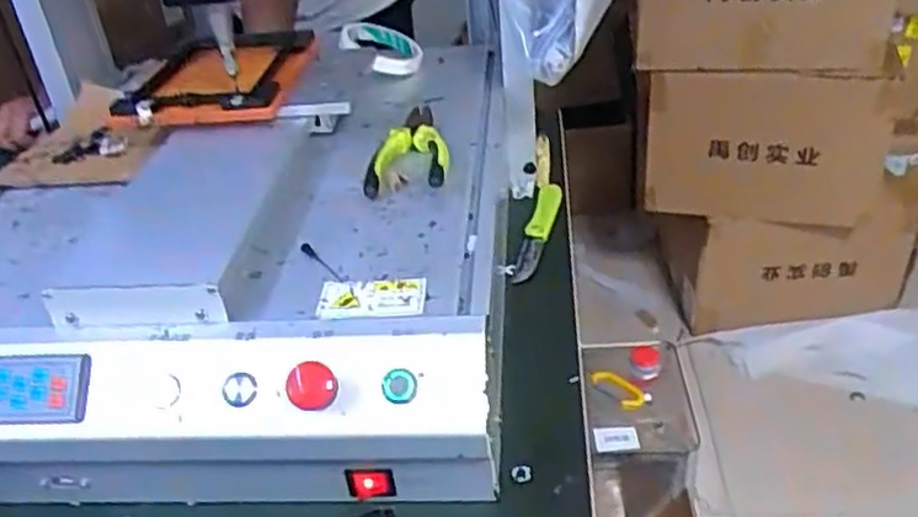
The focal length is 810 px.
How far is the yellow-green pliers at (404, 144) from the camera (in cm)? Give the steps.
Opposite edges: (428, 105), (368, 198)
Real span across the line of sight ≈ 9.6 cm
Span in pixels = √((428 − 368)² + (198 − 105)²) = 111 px
Depth = focal length × real span ÷ span in pixels = 810 × 9.6 ÷ 111 = 70.1 cm
